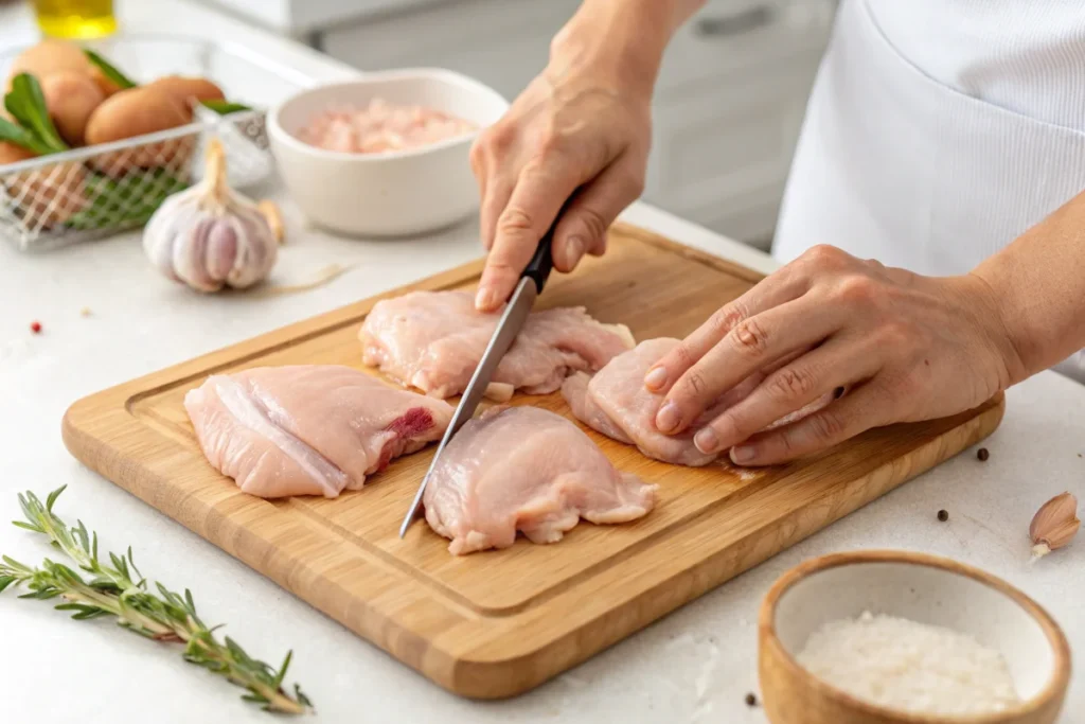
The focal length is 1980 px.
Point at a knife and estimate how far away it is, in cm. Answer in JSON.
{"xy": [493, 355], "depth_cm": 104.9}
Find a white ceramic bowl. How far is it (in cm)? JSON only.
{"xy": [393, 173], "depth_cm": 121.0}
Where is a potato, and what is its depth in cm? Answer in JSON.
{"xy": [140, 123], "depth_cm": 124.0}
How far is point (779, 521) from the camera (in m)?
0.944
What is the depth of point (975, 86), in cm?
113.4
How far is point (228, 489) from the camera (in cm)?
97.0
